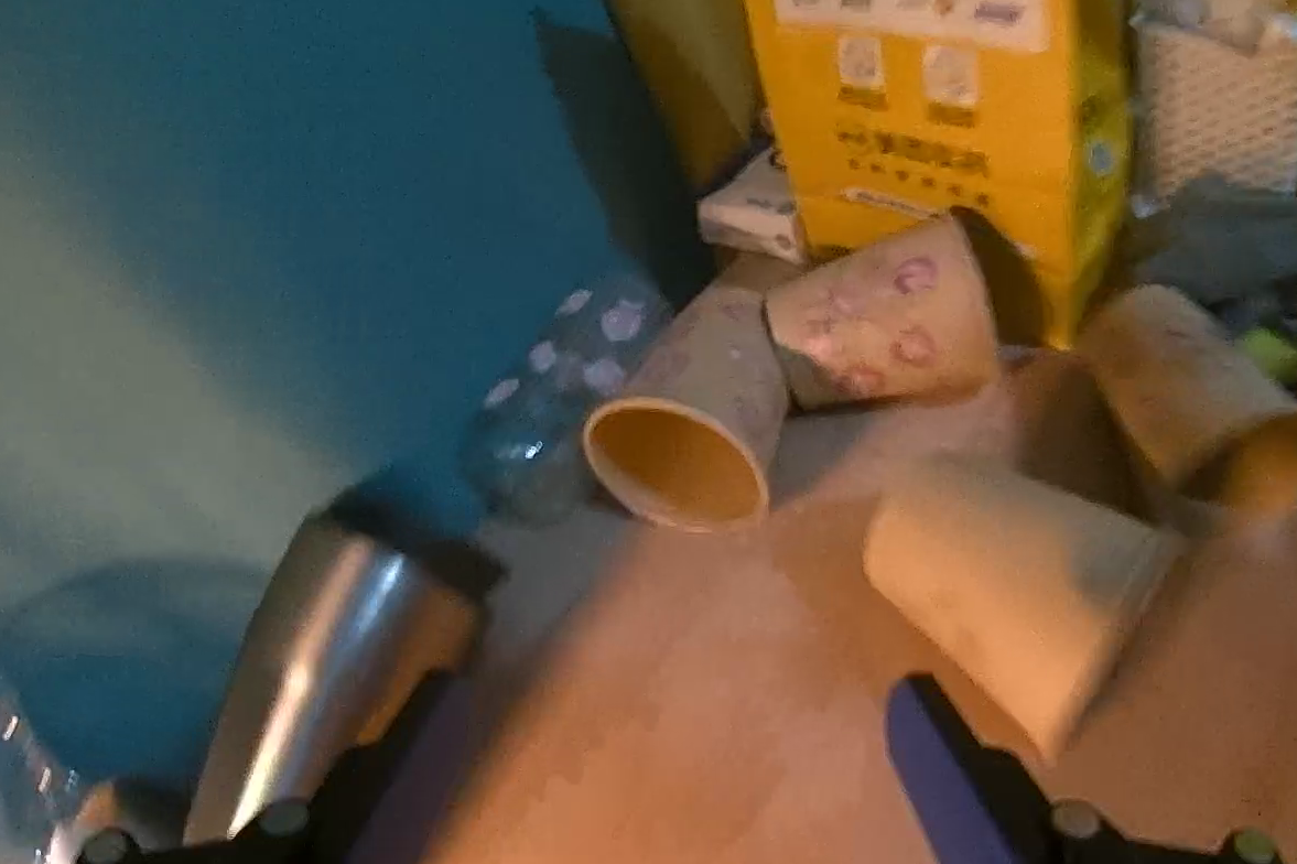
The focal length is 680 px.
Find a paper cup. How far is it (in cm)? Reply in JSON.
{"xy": [685, 446], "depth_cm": 27.7}
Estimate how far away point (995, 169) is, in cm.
20.7
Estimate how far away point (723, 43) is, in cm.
29.0
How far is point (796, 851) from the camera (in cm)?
19.2
